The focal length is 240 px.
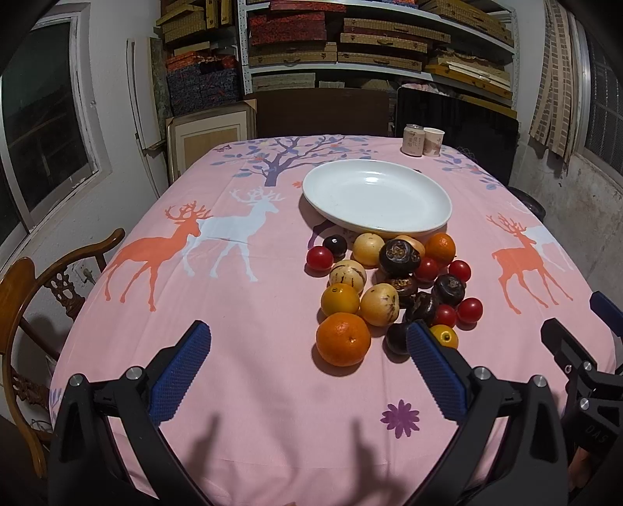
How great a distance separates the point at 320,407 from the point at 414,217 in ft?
1.03

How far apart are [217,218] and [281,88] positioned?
131.5 cm

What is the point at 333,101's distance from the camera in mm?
1238

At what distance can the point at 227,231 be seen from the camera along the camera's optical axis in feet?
1.15

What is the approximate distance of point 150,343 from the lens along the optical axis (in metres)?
0.20

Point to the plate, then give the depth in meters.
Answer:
(377, 199), 0.407 meters

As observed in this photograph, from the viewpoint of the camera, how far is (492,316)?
0.22 m

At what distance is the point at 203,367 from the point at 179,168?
1.65 meters

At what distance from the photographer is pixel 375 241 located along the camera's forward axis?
0.28m

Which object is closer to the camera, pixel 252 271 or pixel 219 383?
pixel 219 383

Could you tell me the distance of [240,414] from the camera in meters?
0.16

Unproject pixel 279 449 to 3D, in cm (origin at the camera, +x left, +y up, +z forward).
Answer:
(2.2, -15.0, 14.0)

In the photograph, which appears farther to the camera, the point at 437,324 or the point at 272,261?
the point at 272,261

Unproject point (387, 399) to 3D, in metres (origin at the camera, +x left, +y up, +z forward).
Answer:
(-0.067, -0.122, 0.170)

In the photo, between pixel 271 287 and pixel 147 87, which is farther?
pixel 147 87

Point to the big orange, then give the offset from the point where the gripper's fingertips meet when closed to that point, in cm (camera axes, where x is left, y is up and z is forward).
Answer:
[343,339], offset (-2.8, -3.2, 5.1)

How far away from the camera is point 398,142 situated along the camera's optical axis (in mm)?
701

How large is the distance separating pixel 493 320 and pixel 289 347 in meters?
0.24

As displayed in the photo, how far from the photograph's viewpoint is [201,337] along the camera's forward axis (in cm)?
9.7
